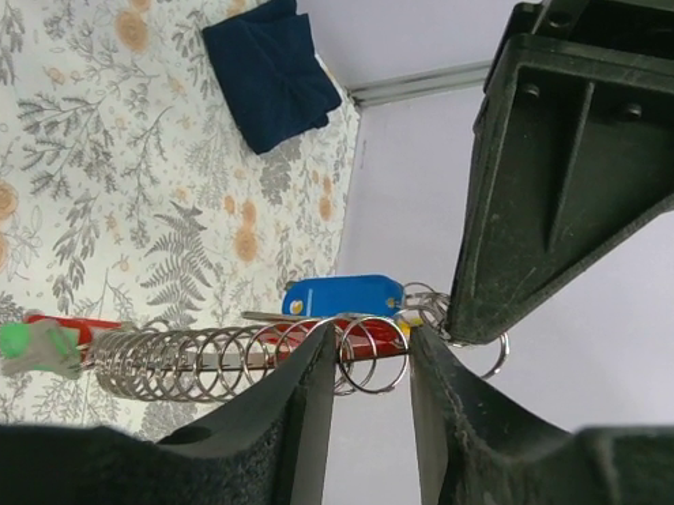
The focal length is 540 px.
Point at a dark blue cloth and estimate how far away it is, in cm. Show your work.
Position in the image: (277, 87)
Endpoints: (247, 13), (299, 133)
Size in pixels = sqrt((299 - 247)**2 + (133 - 13)**2) = 131 px
True size ~ 16.2 cm
Distance = focal length * true size / size in pixels = 540 * 16.2 / 131 = 66.8 cm
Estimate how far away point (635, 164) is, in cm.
15.6
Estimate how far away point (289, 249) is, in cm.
76.3
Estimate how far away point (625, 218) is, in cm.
15.5
